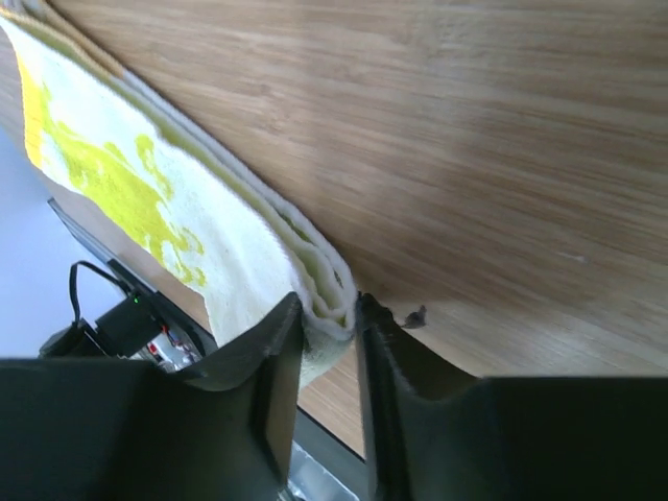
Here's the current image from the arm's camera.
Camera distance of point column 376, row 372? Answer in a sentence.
In camera coordinates, point column 376, row 372 has a depth of 94 mm.
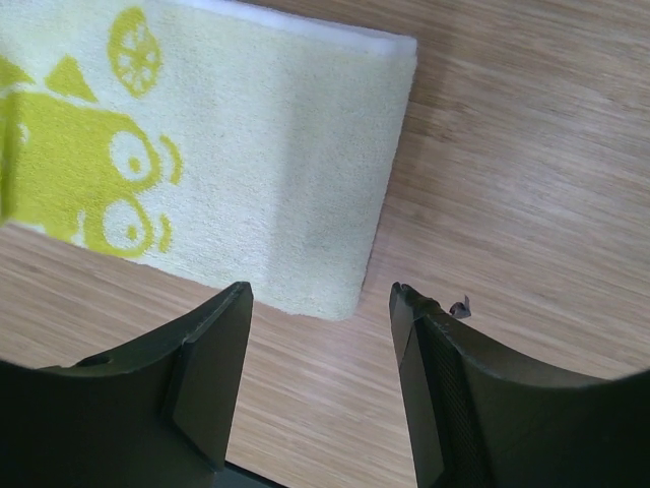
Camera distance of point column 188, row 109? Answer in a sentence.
In camera coordinates, point column 188, row 109 has a depth of 167 mm.
